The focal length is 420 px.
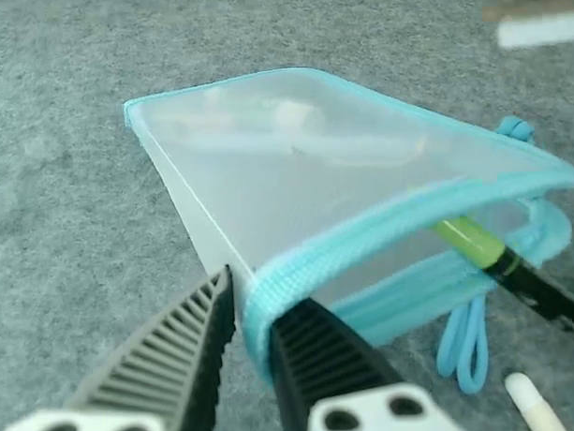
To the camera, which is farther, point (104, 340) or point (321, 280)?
point (104, 340)

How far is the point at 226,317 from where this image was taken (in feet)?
0.36

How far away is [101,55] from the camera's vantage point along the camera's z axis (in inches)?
13.64

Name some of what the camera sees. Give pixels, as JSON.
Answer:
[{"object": "white pen", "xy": [537, 408]}]

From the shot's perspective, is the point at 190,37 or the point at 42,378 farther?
the point at 190,37

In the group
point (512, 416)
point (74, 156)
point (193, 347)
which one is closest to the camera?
point (193, 347)

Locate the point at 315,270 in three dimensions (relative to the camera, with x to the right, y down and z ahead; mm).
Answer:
(7, 13, 103)

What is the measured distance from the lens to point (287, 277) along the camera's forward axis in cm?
10.3

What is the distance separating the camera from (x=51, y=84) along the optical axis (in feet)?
1.07

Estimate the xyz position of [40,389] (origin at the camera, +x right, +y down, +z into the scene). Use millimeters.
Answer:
(-119, 84, 204)

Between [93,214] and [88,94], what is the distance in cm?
11.2

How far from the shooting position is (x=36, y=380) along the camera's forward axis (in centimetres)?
20.6

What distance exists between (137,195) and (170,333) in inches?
7.78

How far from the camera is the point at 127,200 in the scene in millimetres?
272

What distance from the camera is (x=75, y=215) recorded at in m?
0.26

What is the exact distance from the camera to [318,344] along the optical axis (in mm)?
93

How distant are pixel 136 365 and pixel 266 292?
3.3cm

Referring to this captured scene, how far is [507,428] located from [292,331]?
163 millimetres
